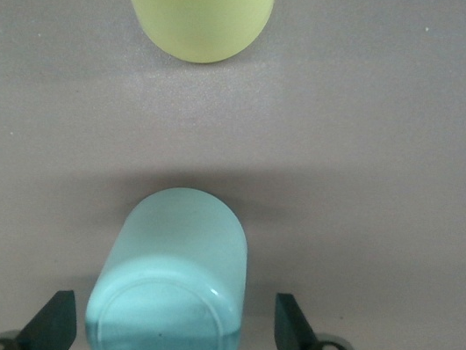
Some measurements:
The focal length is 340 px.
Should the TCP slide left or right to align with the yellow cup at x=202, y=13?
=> right
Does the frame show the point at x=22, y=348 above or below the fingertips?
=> below
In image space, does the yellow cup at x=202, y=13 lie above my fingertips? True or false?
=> true
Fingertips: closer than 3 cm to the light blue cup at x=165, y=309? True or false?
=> false
